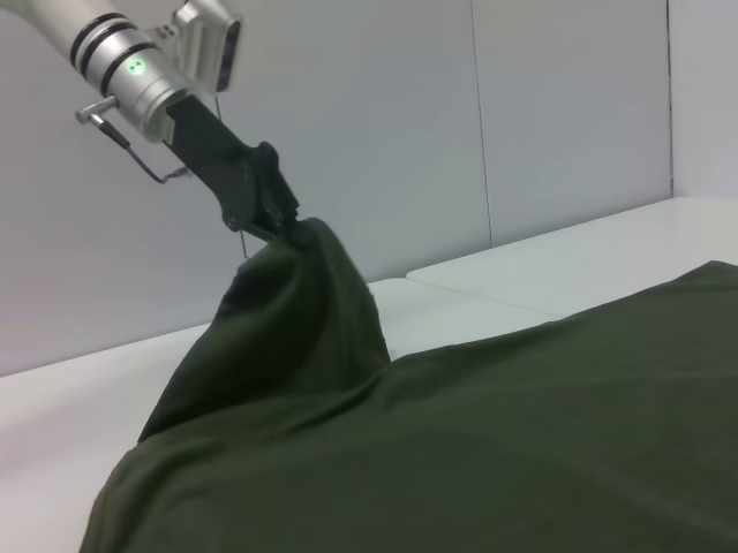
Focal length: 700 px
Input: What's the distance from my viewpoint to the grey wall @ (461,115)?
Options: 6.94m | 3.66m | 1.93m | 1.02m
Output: 1.02m
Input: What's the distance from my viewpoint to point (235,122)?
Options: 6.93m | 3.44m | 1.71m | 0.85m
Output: 0.85m
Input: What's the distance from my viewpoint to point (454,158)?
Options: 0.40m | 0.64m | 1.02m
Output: 1.02m
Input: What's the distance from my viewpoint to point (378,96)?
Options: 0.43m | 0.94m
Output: 0.94m
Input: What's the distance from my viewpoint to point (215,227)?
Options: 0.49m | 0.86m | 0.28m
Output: 0.86m
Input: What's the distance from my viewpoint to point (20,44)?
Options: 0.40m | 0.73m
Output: 0.73m
